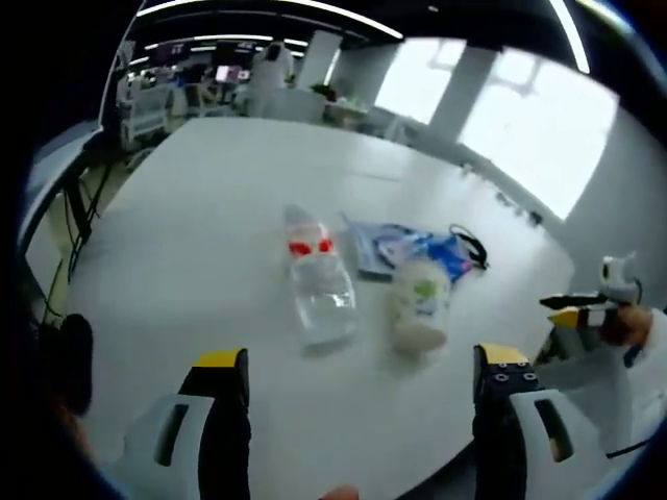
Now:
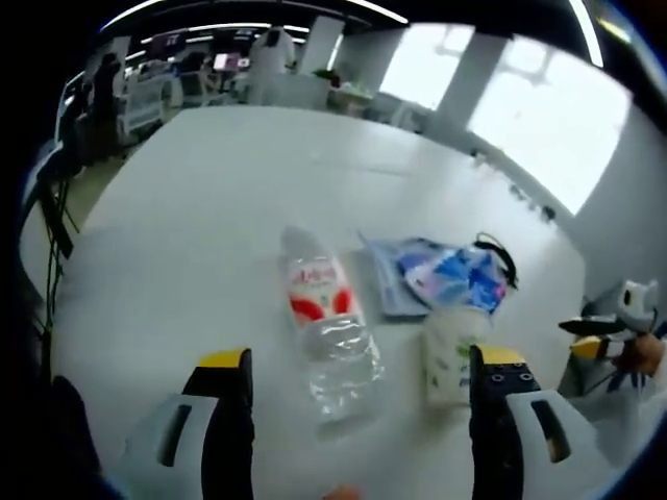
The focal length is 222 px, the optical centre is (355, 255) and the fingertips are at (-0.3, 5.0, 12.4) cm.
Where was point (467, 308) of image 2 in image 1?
[425, 262]
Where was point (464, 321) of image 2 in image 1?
[421, 270]
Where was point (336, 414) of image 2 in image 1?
[320, 338]
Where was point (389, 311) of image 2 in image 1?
[363, 268]
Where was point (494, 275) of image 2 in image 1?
[459, 253]
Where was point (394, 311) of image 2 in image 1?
[368, 269]
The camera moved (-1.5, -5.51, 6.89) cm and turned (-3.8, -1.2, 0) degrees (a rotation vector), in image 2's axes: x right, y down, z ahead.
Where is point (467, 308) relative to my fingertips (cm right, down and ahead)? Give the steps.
Same point in image 1: (425, 262)
Lens distortion: too large to triangulate
Estimated depth ~ 16.9 cm
Right of the camera ~ 9.6 cm
Down from the camera ~ 4.5 cm
From the fingertips = (right, down, depth) - fingertips = (9.6, 4.5, 16.9) - (-0.3, 5.0, 12.4) = (9.9, -0.5, 4.5) cm
Between the fingers? no
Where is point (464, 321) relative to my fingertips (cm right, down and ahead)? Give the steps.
Same point in image 1: (421, 270)
Lens distortion: too large to triangulate
Estimated depth ~ 16.2 cm
Right of the camera ~ 9.0 cm
Down from the camera ~ 5.4 cm
From the fingertips = (right, down, depth) - fingertips = (9.0, 5.4, 16.2) - (-0.3, 5.0, 12.4) = (9.3, 0.4, 3.8) cm
Between the fingers? no
